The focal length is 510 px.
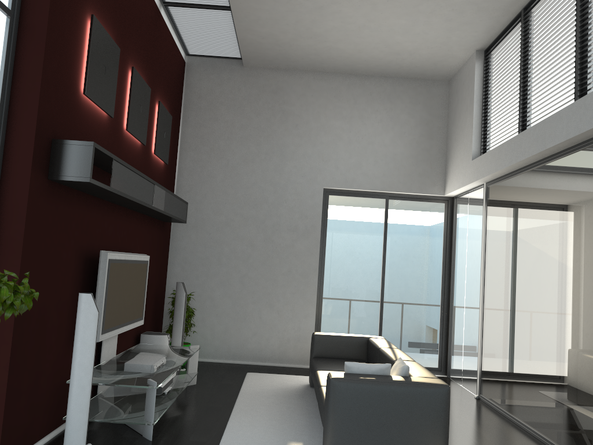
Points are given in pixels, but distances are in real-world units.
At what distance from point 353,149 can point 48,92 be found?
4.97m

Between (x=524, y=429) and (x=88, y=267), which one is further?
(x=524, y=429)

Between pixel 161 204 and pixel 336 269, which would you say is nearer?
pixel 161 204

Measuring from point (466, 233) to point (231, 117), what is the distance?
388 cm

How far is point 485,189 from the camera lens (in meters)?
6.58

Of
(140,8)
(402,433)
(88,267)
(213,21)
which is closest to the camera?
(402,433)

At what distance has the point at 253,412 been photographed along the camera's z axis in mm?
5065

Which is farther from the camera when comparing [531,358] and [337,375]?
[531,358]

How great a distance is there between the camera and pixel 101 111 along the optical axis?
4682mm

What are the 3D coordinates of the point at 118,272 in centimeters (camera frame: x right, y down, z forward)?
(-168, 47, 485)

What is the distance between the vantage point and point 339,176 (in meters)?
7.83

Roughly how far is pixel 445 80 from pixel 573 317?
4674mm

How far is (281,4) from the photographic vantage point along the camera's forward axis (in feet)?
19.7

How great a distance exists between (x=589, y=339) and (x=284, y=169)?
15.8ft

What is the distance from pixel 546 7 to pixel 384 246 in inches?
151

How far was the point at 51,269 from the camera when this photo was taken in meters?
3.89

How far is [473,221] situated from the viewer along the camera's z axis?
22.9ft

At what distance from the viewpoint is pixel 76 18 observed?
4029 millimetres

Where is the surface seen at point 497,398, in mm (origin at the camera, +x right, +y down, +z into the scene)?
(2274, 1986, 5804)

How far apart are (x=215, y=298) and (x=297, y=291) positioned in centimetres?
123

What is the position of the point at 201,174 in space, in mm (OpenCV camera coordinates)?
(-1447, -734, 7798)

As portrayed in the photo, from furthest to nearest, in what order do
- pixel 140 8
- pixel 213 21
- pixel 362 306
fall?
pixel 362 306 → pixel 213 21 → pixel 140 8

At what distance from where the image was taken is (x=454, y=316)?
7499mm
